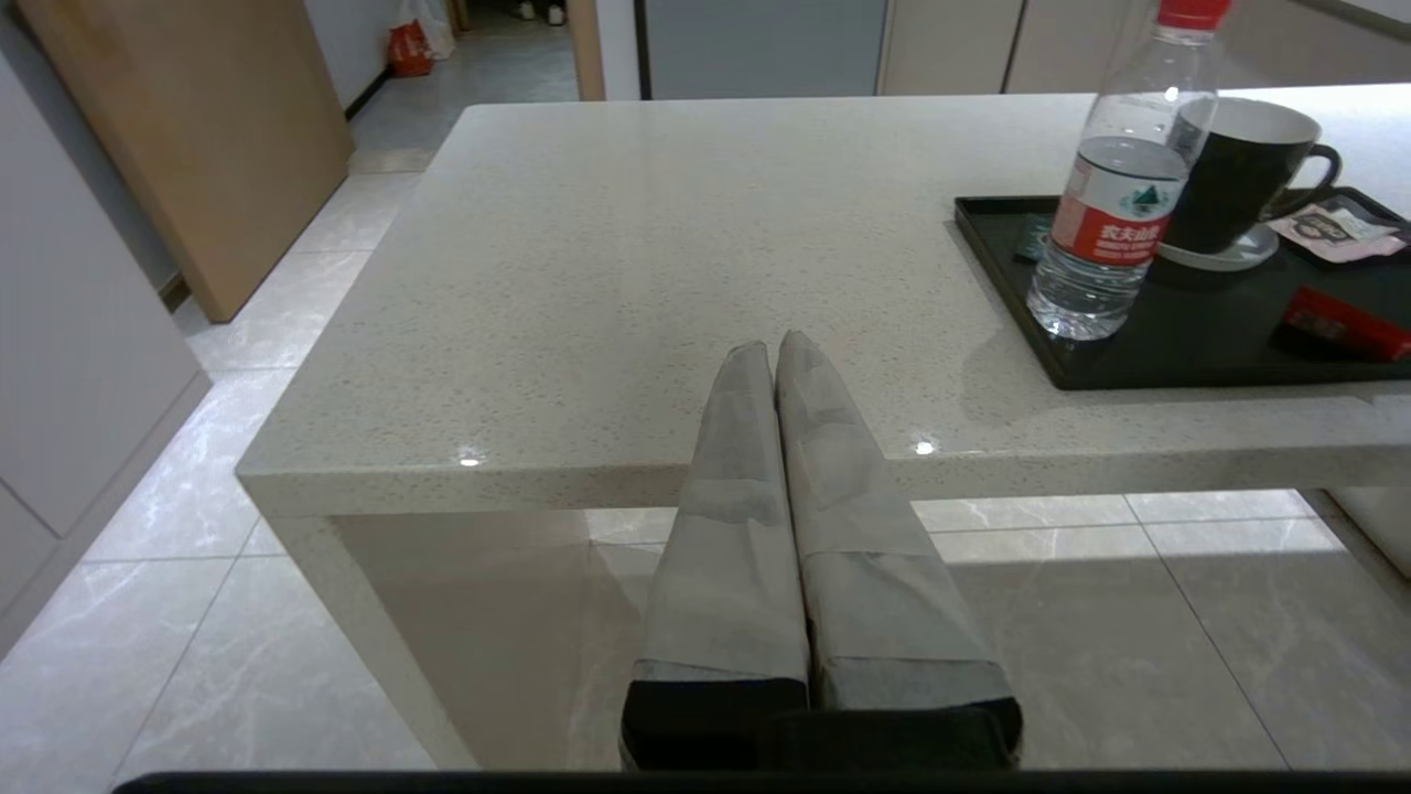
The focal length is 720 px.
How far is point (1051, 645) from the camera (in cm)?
132.1
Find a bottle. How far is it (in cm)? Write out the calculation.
Location: (1153, 106)
Endpoints: (1079, 145), (1184, 182)
Span in the image = √((1184 - 1079)² + (182 - 145)²) = 111 px
True span ≈ 6.3 cm
Distance from the camera = focal length · true span / span in the image = 720 · 6.3 / 111 = 40.9 cm
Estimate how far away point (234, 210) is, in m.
2.211
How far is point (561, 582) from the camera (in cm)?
119.0
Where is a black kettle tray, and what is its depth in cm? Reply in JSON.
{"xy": [1203, 338], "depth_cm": 51.1}
